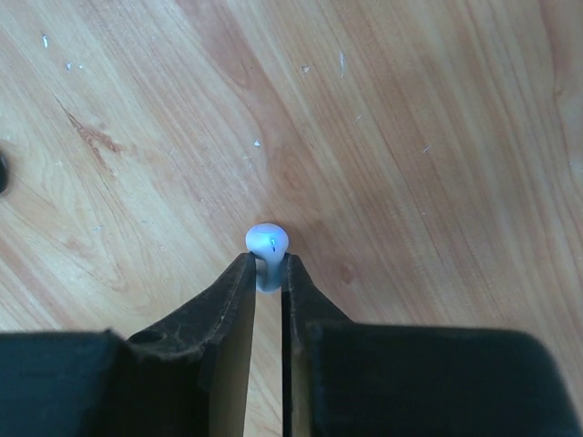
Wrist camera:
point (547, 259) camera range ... 0.15 m
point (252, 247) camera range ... 0.15 m
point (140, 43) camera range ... 0.13 m
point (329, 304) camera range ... 0.09 m
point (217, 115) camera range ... 0.14 m
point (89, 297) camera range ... 0.18 m
